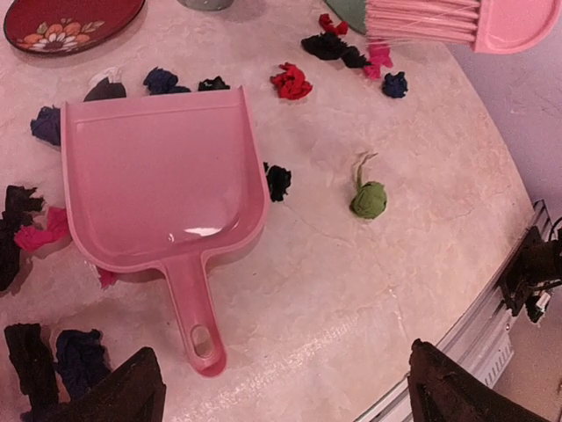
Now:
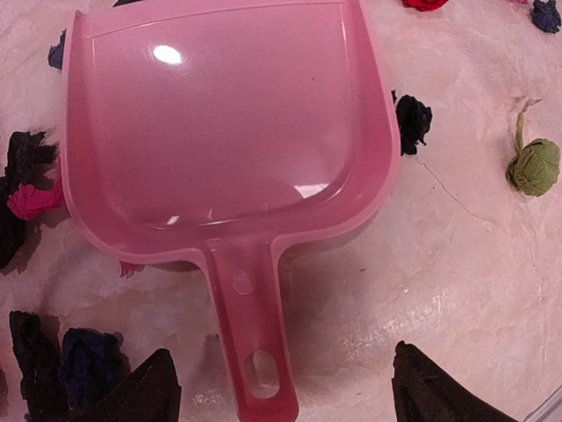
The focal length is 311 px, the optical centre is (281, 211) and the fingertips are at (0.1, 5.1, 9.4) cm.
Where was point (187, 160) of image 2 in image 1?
[143, 209]
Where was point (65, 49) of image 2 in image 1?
[60, 129]
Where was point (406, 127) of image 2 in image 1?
[274, 184]
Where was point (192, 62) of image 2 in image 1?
[144, 145]
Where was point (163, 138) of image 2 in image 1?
[127, 194]
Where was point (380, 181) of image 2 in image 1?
[259, 218]
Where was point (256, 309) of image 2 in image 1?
[195, 298]
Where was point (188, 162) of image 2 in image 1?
[144, 210]
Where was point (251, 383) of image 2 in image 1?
[196, 349]
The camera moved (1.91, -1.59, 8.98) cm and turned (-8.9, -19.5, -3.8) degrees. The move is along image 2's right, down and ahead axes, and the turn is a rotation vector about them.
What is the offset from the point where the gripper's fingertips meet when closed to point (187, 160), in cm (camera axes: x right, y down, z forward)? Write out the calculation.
In image 1: (143, 209)
Lens distortion: too large to triangulate
Depth by eye ~ 13.7 cm
Right of the camera ~ -4.3 cm
Down from the camera ~ -2.3 cm
Offset = (right, down, depth) - fingertips = (-4.3, -2.3, 13.7) - (0.1, 5.1, 9.4) = (-4.4, -7.4, 4.3) cm
Between the fingers? no
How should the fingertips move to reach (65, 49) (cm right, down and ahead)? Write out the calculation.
In image 1: (60, 129)
Lens distortion: noticeable, but triangulation still works here
Corrected for the turn = (60, 129) rotated by (8.9, 19.5, 3.8) degrees = (192, 82)
Disparity in x = 192 - 65 = 127 px
Pixels from centre = 192 - 281 = -89 px
Depth = (focal length * move right - pixels from centre * move ahead) / disparity = (311 * 1.91 - (-89) * 8.98) / 127 = (594.01 - (-799.22)) / 127 = 1393.23 / 127 = 11.0 cm
Right of the camera ~ -10.5 cm
Down from the camera ~ -7.8 cm
Offset = (right, down, depth) - fingertips = (-10.5, -7.8, 11.0) - (0.1, 5.1, 9.4) = (-10.6, -12.9, 1.6) cm
Between the fingers? no
